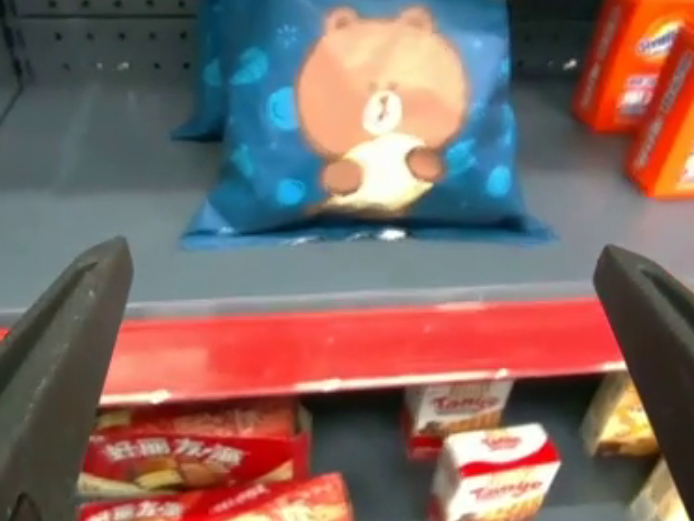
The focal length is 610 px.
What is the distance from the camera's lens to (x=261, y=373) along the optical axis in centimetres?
29.2

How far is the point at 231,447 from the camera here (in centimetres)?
57.5

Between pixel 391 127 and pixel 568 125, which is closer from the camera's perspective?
pixel 391 127

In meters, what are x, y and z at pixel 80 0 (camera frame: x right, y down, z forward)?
(-0.195, -0.190, 0.443)

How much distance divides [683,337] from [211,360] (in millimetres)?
226

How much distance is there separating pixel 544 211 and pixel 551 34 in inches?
8.79

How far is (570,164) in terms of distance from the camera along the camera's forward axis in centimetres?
42.2

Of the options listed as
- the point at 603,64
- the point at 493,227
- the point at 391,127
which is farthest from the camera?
the point at 603,64

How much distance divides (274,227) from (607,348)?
185mm

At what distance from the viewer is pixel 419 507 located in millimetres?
628

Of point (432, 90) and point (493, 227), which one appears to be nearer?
point (432, 90)

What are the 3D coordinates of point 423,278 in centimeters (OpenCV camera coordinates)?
(3.9, 0.9, 31.6)

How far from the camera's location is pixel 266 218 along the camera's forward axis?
313 mm

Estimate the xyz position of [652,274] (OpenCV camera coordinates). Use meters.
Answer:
(0.055, 0.003, 0.112)

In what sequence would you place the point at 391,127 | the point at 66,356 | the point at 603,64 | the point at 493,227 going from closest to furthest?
the point at 66,356 < the point at 391,127 < the point at 493,227 < the point at 603,64

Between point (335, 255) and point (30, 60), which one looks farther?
point (30, 60)

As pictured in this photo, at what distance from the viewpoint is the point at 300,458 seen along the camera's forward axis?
592mm

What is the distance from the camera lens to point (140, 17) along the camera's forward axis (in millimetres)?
456

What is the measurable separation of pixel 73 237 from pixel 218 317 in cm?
10.2

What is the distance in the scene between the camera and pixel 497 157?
12.43 inches

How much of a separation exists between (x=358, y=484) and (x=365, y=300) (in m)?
0.40

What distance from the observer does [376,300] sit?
0.30 metres

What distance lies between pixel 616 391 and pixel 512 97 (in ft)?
1.15
